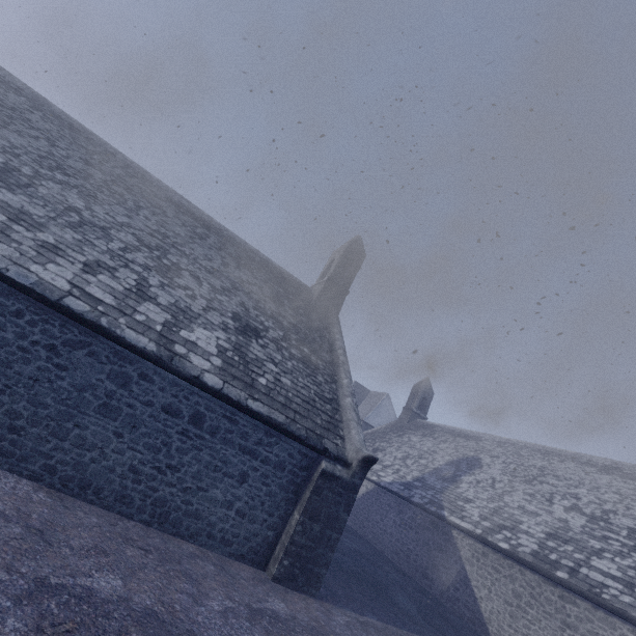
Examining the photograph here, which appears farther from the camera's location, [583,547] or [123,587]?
[583,547]

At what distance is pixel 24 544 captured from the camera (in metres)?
4.36

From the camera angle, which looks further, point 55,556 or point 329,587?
point 329,587

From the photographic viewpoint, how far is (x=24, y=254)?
660 cm

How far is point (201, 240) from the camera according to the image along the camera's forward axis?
12.2 m

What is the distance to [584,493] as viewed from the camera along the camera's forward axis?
48.8 feet

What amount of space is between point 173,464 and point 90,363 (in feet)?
8.65

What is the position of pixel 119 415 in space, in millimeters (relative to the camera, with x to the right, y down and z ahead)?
(-3964, 1954, 6649)

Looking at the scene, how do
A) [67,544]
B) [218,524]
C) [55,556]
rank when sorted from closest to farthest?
1. [55,556]
2. [67,544]
3. [218,524]

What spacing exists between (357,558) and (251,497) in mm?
8286

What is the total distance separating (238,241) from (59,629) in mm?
12940

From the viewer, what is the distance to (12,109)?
414 inches

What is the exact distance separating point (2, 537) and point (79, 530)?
1182mm

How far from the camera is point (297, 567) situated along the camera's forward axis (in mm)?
7368

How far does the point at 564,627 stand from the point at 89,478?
46.0 feet

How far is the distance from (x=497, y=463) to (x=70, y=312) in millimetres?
21338

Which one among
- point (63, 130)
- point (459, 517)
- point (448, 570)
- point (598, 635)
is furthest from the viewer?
point (459, 517)

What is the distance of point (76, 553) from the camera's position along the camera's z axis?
4.72m

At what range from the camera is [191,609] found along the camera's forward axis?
4868mm

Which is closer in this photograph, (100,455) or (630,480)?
(100,455)

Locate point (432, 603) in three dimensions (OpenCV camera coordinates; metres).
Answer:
(4.26, 10.65, 12.47)

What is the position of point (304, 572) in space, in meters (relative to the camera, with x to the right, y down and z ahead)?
(-0.30, 5.66, 7.44)

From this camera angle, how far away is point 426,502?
16.6 meters
